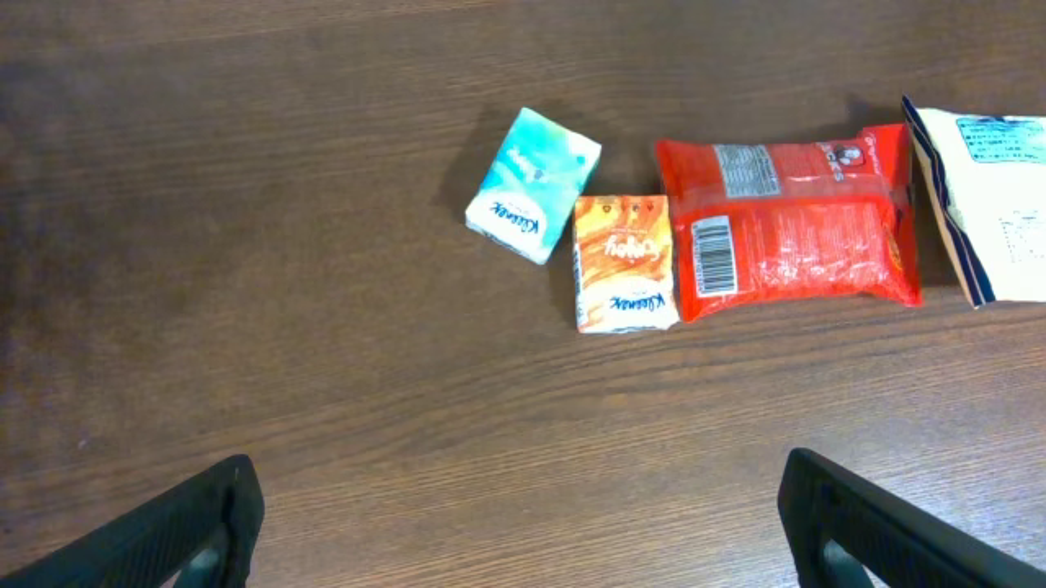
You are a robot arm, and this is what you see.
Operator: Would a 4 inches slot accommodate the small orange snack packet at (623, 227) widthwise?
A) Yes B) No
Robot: A
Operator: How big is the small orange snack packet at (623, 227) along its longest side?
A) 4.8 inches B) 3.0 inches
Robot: B
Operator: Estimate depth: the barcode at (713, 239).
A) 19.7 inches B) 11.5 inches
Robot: B
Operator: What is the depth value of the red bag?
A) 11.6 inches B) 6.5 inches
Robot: A
